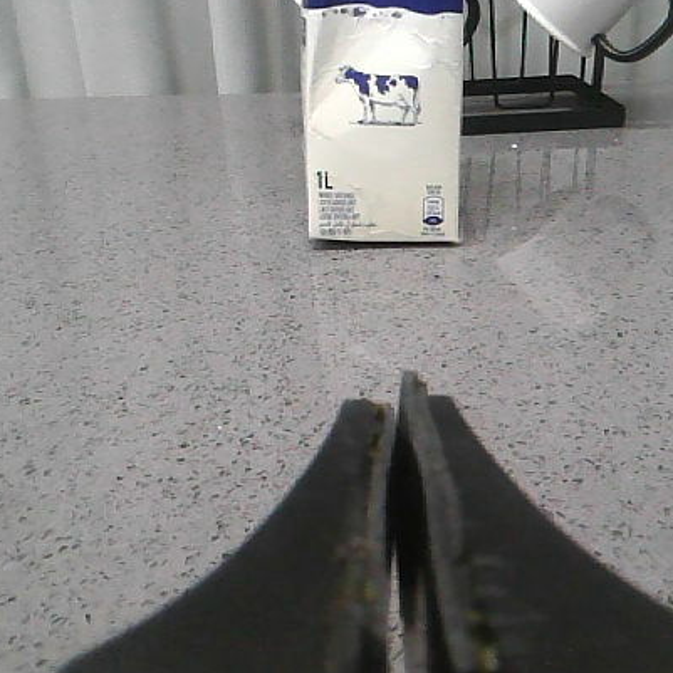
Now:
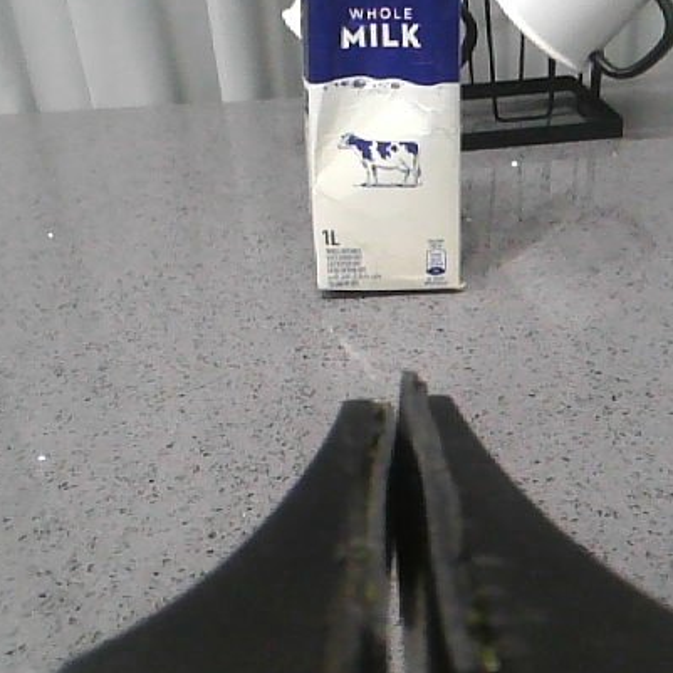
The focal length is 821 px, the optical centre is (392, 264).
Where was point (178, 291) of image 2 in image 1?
[162, 241]
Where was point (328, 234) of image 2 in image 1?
[321, 176]
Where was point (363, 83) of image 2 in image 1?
[363, 11]
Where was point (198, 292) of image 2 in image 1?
[183, 242]
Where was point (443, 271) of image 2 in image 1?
[441, 221]
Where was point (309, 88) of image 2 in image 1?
[307, 15]
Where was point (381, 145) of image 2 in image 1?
[380, 78]
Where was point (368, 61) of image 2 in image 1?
out of view
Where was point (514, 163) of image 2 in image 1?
[514, 145]
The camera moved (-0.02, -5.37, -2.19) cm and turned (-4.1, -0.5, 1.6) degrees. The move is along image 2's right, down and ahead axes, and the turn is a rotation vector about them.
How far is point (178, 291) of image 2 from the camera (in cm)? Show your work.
Same point in image 1: (162, 241)
Lens distortion: small
With the camera's turn undone = (162, 241) rotated by (4.1, 0.5, -1.6) degrees = (167, 188)
Parallax in y = 188 - 291 = -103 px
Pixels from centre = 188 - 264 = -76 px
Depth = (focal length × move down - pixels from centre × move ahead) / parallax = (821 × (-5.37) - (-76) × (-2.19)) / (-103) = (-4408.77 - 166.44) / (-103) = -4575.21 / (-103) = 44.4 cm
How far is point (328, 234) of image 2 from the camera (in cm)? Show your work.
Same point in image 1: (321, 176)
Lens distortion: small
With the camera's turn undone = (321, 176) rotated by (4.1, 0.5, -1.6) degrees = (324, 118)
Parallax in y = 118 - 234 = -116 px
Pixels from centre = 118 - 264 = -146 px
Depth = (focal length × move down - pixels from centre × move ahead) / parallax = (821 × (-5.37) - (-146) × (-2.19)) / (-116) = (-4408.77 - 319.74) / (-116) = -4728.51 / (-116) = 40.8 cm
